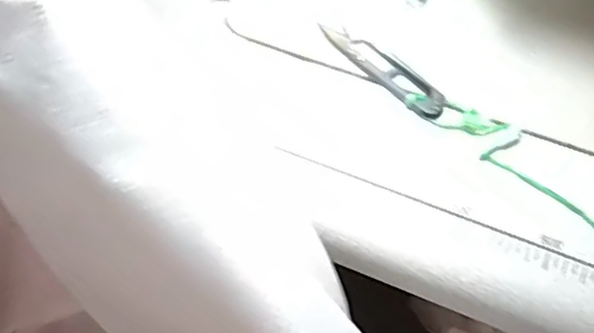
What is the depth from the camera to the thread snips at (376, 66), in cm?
37.7
